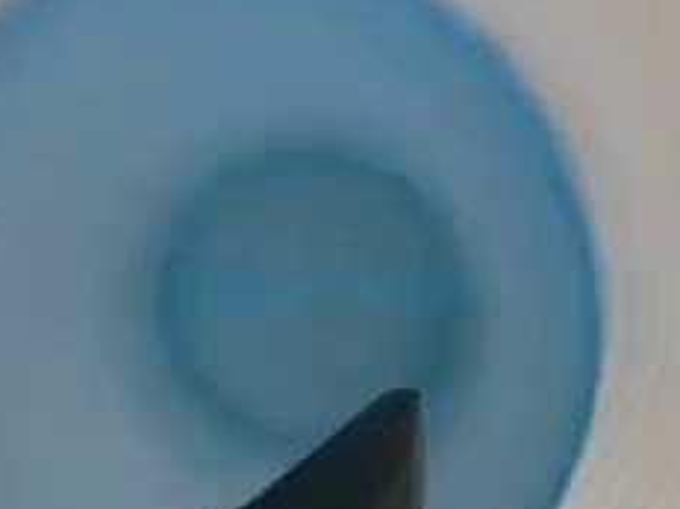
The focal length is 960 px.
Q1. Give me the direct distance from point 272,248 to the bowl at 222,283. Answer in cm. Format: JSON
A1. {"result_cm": 1.8}

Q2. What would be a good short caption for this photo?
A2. Blurry close-up of something blue

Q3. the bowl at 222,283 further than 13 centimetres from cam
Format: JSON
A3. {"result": true}

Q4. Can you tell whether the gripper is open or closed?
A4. Not clear from this view

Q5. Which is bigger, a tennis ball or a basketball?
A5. A basketball

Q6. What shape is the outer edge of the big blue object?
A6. Its outer edge is curved, like part of a circle.

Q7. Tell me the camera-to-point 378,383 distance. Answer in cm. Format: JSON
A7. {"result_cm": 27.8}

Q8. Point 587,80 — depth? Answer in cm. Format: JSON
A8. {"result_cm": 26.2}

